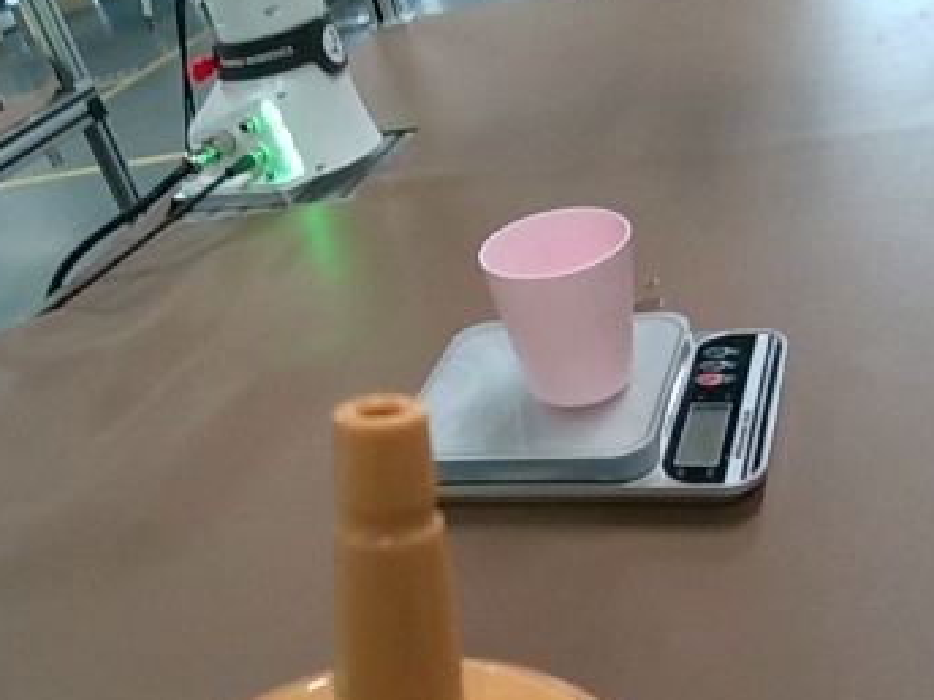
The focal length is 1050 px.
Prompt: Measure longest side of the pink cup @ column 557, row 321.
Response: Approx. 10.3 centimeters.

